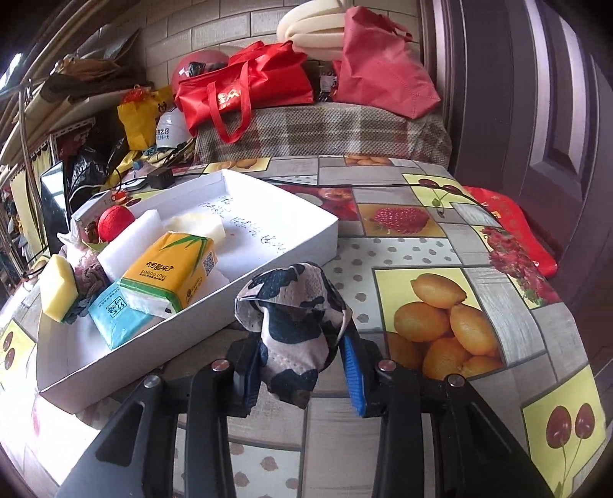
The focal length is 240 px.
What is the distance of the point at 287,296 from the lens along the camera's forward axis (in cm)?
8.9

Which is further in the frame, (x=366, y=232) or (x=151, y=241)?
(x=366, y=232)

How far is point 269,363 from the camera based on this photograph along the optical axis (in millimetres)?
84

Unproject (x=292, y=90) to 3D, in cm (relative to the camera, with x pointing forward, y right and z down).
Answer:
(50.7, -2.8, -44.6)

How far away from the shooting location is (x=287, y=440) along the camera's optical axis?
10.4cm

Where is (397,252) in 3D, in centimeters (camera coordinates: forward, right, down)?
(23.0, 9.7, -0.8)

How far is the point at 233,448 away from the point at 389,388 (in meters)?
0.098

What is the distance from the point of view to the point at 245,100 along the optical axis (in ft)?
1.551

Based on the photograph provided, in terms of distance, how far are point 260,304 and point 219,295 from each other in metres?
0.064

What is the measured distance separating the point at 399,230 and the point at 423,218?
0.055 meters

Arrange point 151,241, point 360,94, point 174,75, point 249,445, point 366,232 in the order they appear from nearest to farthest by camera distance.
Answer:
point 249,445, point 151,241, point 366,232, point 360,94, point 174,75

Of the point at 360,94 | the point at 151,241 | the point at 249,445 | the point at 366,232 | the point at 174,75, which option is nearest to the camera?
the point at 249,445

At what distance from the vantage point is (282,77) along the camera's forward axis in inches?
18.44

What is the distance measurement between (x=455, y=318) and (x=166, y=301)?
0.690 feet

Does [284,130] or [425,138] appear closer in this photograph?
[425,138]

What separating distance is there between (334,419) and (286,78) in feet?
2.190

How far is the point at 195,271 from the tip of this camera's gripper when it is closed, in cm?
8.6

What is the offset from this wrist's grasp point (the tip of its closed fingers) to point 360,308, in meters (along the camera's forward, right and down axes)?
(0.051, 0.044, 0.002)

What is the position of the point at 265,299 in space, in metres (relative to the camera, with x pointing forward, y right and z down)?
(0.089, -0.015, 0.015)

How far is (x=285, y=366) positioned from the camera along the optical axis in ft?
0.273

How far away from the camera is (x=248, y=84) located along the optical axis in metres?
0.461

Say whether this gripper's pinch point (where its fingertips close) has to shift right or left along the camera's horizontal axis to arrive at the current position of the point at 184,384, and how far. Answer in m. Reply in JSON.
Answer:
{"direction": "left", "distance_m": 0.045}

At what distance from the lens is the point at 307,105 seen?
543 mm

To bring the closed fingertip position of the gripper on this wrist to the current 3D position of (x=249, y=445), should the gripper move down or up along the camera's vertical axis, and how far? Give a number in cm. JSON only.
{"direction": "down", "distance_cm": 6.8}

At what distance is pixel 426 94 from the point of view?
0.396m

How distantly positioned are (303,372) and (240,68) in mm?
694

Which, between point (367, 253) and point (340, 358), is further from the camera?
point (367, 253)
